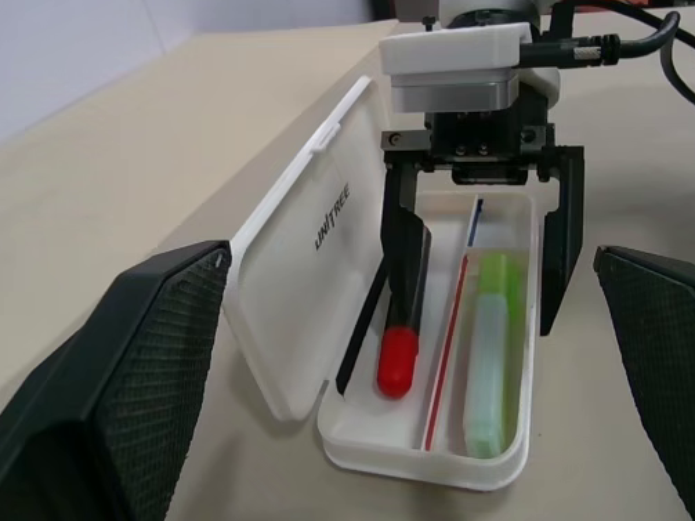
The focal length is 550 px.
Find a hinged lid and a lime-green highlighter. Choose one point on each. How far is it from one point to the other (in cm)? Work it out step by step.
Hinged lid: at (306, 253), depth ≈ 23.3 cm
Lime-green highlighter: at (487, 364), depth ≈ 24.5 cm
Gap across the image ≈ 9.4 cm
Depth gap = 24.5 − 23.3 = 1.2 cm
Distance = √(gap across the image² + depth gap²) = √(9.4² + 1.2²) = 9.5 cm
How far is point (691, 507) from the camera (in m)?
0.07
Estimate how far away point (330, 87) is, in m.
0.60
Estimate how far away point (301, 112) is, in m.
0.55
